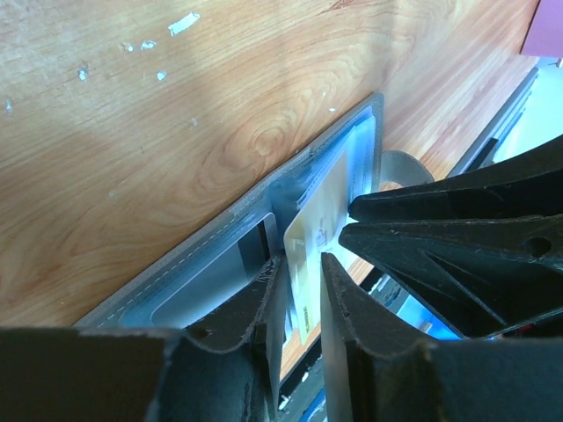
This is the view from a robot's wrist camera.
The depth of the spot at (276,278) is 111 mm.
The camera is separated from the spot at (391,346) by 65 mm.
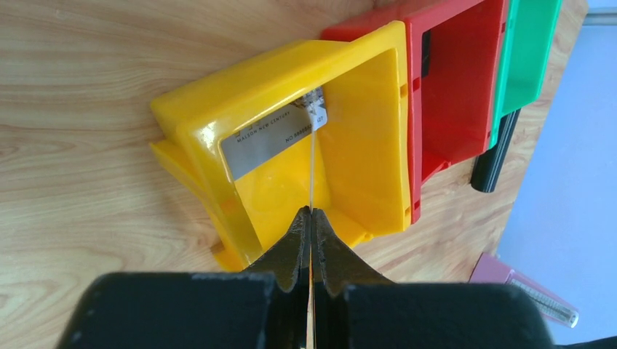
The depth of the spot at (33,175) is 138 mm.
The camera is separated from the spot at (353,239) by 255 mm.
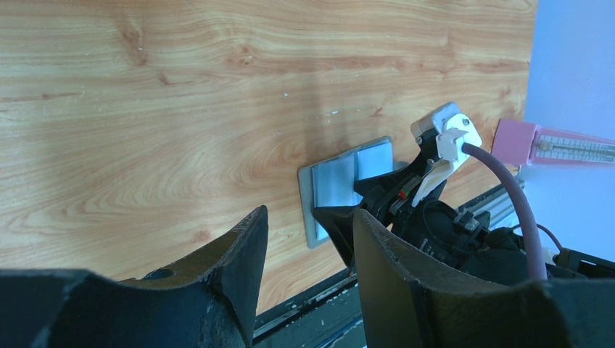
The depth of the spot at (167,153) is 262 mm.
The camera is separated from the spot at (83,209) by 233 mm.
